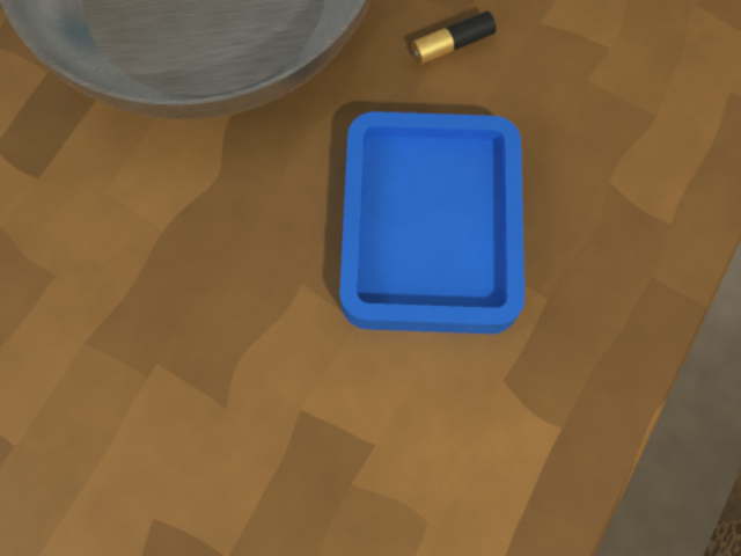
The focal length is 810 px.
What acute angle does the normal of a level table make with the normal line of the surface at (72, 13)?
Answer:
Around 32 deg
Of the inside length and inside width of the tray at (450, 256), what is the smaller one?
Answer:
Around 7.8 centimetres
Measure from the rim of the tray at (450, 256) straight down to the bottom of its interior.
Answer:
Around 1.1 centimetres
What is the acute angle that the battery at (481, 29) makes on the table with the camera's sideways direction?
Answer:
Around 25 deg
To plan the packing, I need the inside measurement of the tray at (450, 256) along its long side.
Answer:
Around 10.3 centimetres
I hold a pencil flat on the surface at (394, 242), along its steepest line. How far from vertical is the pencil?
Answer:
Around 90 deg
